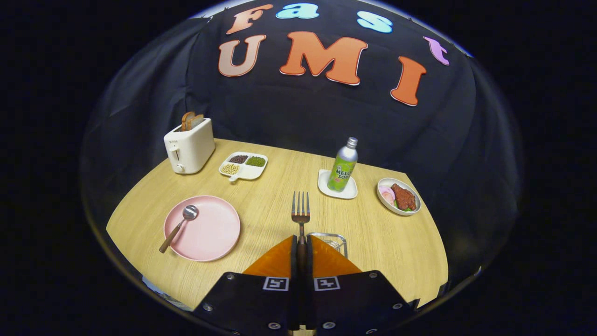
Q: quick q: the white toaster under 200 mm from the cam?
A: no
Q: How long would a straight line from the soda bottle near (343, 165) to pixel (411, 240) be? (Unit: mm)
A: 338
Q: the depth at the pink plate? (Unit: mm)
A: 291
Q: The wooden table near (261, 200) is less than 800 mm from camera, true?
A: yes
